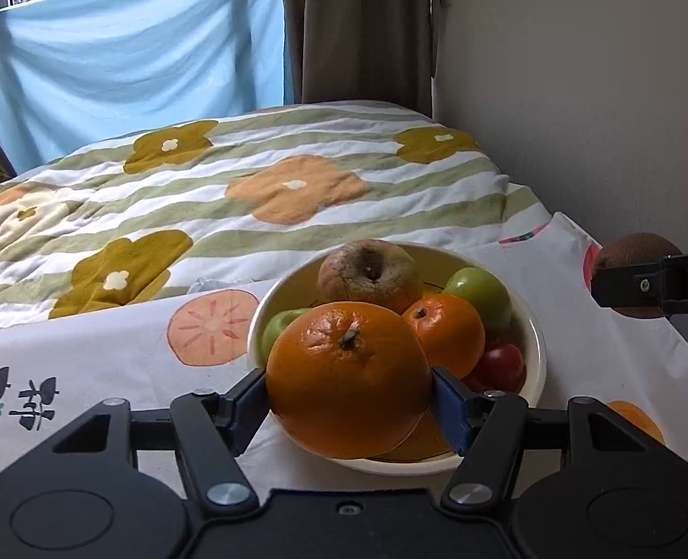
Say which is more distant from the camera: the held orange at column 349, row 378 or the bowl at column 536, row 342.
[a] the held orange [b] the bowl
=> [b]
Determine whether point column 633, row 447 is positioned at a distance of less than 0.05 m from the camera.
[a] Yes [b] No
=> [b]
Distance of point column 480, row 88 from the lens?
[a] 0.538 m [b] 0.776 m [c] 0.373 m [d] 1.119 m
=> [d]
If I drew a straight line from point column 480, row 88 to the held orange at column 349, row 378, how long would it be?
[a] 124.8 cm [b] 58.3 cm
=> [a]
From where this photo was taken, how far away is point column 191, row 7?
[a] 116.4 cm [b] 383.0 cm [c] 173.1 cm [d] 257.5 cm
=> [a]
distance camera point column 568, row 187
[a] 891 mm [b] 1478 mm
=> [a]
